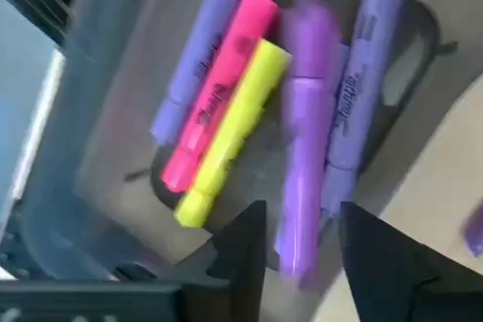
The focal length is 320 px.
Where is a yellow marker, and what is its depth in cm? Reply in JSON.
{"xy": [271, 59], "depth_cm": 16.6}
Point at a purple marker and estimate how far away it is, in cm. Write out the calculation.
Pixel: (220, 3)
Edges: (183, 52), (211, 65)
Span in the image = √((211 − 183)² + (65 − 52)²) = 31 px
Physical span ≈ 1.7 cm
Depth = focal length × physical span ÷ span in the image = 320 × 1.7 ÷ 31 = 17.5 cm
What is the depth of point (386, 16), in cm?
15.0
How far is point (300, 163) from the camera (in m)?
0.15
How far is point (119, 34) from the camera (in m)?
0.20
